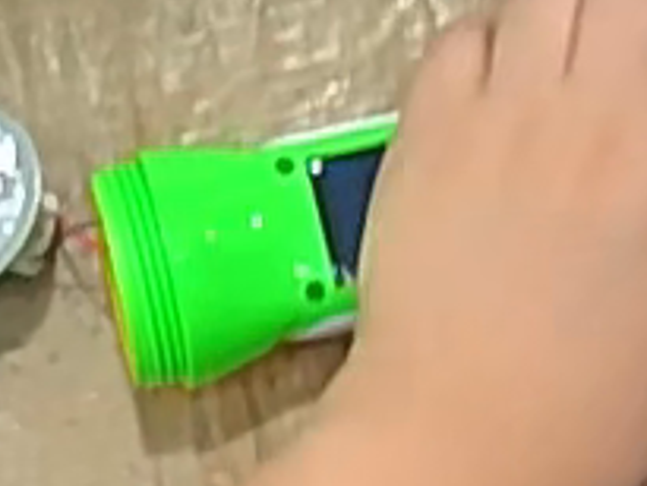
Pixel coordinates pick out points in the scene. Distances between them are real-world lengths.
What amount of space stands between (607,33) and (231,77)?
0.097 m

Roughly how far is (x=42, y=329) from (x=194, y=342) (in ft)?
0.191

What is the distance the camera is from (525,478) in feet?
1.144

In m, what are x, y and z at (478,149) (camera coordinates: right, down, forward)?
(0.031, -0.019, 0.361)

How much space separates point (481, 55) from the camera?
0.373m

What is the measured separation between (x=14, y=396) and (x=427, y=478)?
11.4cm

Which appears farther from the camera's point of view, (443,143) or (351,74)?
(351,74)

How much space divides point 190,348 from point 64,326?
0.055 meters

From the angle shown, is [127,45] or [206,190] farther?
[127,45]

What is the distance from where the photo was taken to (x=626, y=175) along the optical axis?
1.162ft

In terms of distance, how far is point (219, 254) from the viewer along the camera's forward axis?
369 millimetres

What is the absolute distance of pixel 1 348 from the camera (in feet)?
1.352

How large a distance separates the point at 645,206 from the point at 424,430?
62 millimetres

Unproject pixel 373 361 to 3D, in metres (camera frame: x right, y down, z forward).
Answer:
(0.010, 0.024, 0.356)

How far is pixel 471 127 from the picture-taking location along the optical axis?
14.29 inches

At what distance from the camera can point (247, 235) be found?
37.2 cm

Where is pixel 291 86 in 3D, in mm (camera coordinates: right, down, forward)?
(-8, -38, 423)

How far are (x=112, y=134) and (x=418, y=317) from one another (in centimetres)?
10.6

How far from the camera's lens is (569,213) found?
35.2cm

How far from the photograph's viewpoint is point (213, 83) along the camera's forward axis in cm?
42.3
